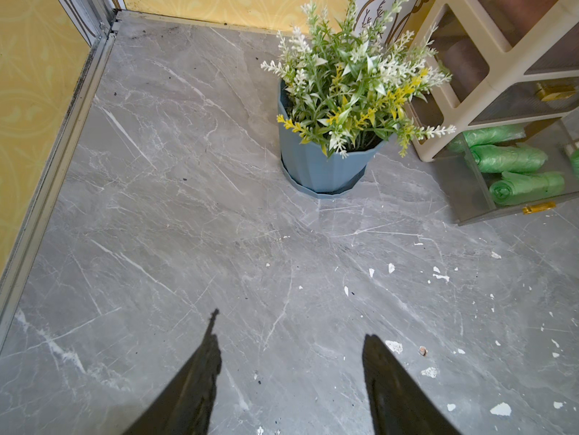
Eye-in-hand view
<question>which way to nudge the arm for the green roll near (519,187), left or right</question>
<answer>Right.</answer>
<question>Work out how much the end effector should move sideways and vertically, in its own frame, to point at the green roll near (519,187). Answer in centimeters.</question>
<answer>33.0 centimeters to the right; 4.1 centimeters down.</answer>
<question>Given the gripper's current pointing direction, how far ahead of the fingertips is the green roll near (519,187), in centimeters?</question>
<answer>26.0 centimeters.</answer>
